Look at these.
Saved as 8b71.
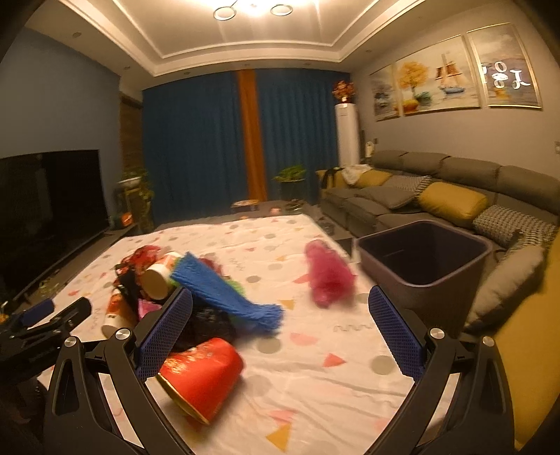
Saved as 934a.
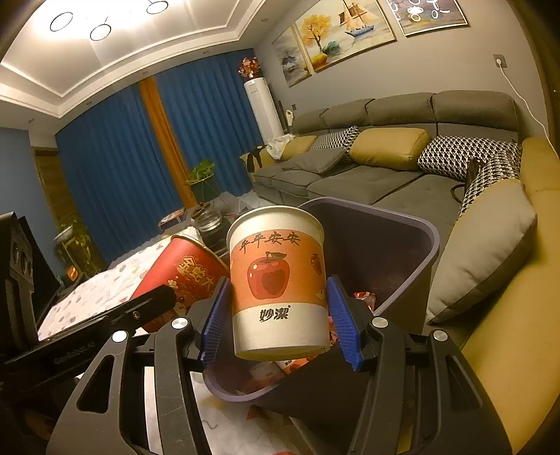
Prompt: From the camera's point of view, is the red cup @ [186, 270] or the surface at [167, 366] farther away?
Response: the red cup @ [186, 270]

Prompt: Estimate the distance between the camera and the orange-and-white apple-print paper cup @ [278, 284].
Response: 100 millimeters

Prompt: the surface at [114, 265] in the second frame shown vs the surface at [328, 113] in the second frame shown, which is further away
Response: the surface at [114, 265] in the second frame shown

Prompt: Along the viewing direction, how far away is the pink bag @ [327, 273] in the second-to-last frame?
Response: 337 millimeters

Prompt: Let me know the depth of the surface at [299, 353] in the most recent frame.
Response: 96 millimeters

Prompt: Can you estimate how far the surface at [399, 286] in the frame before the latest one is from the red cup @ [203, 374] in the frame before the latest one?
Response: 269 millimeters

